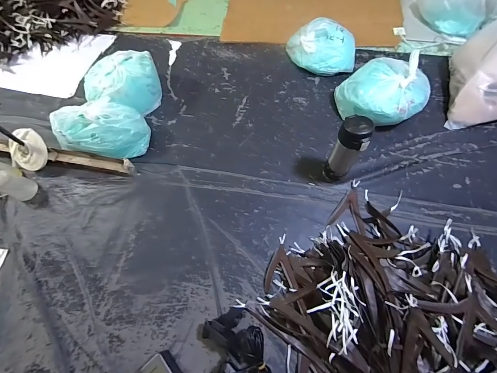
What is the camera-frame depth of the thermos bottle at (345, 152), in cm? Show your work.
Opposite edges: (363, 115), (335, 181)
True size across the view ≈ 17.5 cm
Size in pixels = √((363 - 335)² + (181 - 115)²) = 72 px
Focal length ≈ 250 px
Depth = focal length × true size / size in pixels = 250 × 17.5 / 72 = 60.8 cm
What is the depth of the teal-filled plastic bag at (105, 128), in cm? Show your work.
Opposite edges: (48, 117), (150, 135)
True size across the view ≈ 31.3 cm
Size in pixels = √((150 - 48)² + (135 - 117)²) = 104 px
Depth = focal length × true size / size in pixels = 250 × 31.3 / 104 = 75.2 cm
